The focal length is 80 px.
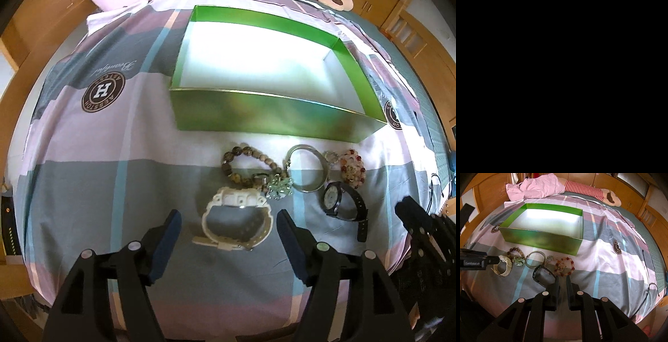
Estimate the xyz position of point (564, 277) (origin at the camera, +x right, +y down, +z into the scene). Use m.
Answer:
(0.003, 0.052, 0.207)

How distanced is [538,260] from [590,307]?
19.8cm

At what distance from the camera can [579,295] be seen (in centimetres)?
7.2

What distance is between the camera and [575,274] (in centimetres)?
21.3

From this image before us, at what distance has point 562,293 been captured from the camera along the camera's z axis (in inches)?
7.23

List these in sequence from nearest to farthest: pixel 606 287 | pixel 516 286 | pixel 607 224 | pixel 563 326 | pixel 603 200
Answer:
1. pixel 563 326
2. pixel 516 286
3. pixel 606 287
4. pixel 607 224
5. pixel 603 200

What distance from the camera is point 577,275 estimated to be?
0.213 metres

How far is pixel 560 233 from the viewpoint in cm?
29.3

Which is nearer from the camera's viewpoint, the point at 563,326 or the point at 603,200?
the point at 563,326

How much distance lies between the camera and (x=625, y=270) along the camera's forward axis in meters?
0.207

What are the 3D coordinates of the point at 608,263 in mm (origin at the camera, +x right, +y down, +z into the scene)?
(156, 21, 244)

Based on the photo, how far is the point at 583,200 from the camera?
1.916 ft

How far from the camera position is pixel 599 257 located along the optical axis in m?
0.253

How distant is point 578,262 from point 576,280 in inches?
2.18

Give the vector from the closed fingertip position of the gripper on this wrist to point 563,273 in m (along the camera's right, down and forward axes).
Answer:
(0.001, 0.006, 0.083)

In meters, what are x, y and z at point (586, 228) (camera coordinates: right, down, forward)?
(0.104, -0.127, 0.330)

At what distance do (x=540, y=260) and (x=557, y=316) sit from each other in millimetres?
158

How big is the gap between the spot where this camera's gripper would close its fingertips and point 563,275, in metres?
0.079

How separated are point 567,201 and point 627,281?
0.636 metres

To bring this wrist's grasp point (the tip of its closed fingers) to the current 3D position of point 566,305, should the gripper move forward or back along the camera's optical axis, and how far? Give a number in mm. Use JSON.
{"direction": "forward", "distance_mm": 37}

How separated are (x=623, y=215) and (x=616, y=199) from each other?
0.995 feet

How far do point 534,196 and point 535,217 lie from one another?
1.077 feet

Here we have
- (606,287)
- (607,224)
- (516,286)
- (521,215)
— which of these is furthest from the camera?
(607,224)

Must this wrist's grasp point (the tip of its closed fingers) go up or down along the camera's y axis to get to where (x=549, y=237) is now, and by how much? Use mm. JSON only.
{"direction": "up", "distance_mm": 87}

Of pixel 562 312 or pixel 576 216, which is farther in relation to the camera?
pixel 576 216

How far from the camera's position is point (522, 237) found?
216 millimetres

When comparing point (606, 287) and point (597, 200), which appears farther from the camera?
point (597, 200)
